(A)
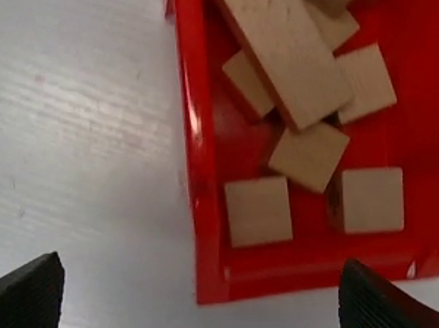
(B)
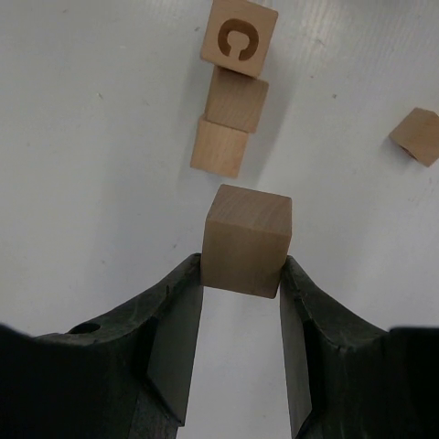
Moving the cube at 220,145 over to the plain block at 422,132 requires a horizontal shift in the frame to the right.
